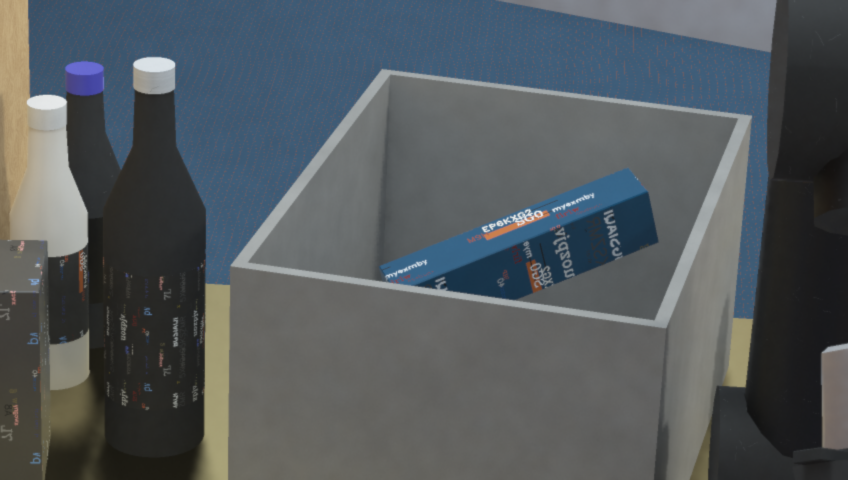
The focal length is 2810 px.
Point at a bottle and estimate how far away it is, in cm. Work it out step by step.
Pixel: (65, 233)
Opposite edges: (47, 95), (51, 389)
Span in the image = sqrt((51 - 47)^2 + (389 - 95)^2) = 294 px
Real span ≈ 23.6 cm
Depth = focal length * real span / span in the image = 2810 * 23.6 / 294 = 225.6 cm
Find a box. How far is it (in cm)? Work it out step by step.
Pixel: (537, 243)
Opposite edges: (507, 215), (537, 290)
Span in the image = sqrt((537 - 507)^2 + (290 - 215)^2) = 81 px
Real span ≈ 6.0 cm
Depth = focal length * real span / span in the image = 2810 * 6.0 / 81 = 208.1 cm
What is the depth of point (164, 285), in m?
2.058
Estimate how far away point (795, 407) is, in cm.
183.4
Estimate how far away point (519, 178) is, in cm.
226.2
